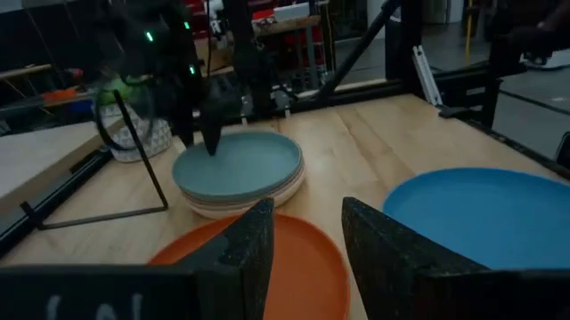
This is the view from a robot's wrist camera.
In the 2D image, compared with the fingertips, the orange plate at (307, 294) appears lower.
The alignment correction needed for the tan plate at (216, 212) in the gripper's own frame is 10 centimetres to the left and 12 centimetres down.
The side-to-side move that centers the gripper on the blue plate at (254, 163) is 6 centimetres to the left.
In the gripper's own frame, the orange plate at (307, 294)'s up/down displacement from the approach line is 13 centimetres down.
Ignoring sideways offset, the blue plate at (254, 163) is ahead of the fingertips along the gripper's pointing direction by 33 centimetres.
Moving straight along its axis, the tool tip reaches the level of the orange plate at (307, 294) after 10 centimetres.
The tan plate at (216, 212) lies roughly 27 centimetres from the fingertips.
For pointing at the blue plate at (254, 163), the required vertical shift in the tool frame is down.
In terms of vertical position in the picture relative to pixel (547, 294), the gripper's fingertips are further up.
